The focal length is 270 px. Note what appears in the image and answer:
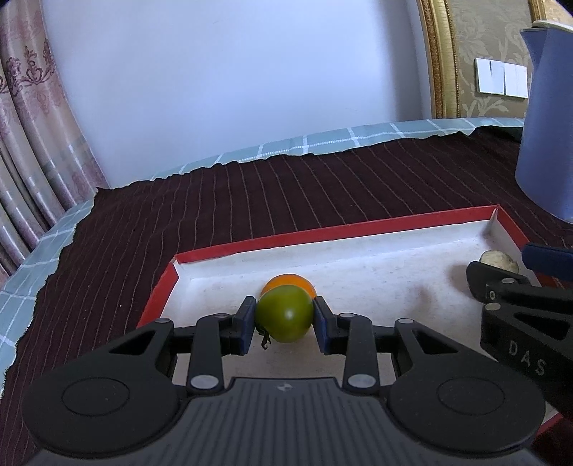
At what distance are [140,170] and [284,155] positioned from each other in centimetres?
73.7

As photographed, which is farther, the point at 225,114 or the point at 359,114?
the point at 225,114

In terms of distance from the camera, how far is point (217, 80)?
0.659 metres

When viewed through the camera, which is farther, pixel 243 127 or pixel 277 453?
pixel 243 127

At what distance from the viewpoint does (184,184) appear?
45.3cm

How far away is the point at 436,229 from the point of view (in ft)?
0.676

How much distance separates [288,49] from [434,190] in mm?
556

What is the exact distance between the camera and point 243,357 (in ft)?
0.599

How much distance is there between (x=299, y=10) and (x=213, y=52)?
26.3cm

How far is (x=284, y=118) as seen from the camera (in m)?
0.716

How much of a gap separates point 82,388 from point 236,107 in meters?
0.791

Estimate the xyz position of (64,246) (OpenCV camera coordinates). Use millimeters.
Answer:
(-462, 17, 426)

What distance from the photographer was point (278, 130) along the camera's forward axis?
0.745 metres

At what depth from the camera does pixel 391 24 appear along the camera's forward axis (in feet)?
1.567

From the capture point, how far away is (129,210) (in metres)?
0.438

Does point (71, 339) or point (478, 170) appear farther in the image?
point (478, 170)

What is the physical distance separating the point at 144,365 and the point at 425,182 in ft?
1.099

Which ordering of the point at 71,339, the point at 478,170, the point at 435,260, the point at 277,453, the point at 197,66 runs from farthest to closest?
the point at 197,66, the point at 478,170, the point at 71,339, the point at 435,260, the point at 277,453

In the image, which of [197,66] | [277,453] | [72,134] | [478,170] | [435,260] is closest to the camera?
[277,453]

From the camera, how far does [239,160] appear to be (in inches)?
18.99

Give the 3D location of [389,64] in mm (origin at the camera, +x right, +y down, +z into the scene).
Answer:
(276, -454, 557)

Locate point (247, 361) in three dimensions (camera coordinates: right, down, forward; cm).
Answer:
(-2.6, 8.9, 18.0)

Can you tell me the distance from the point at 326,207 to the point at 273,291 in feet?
0.597
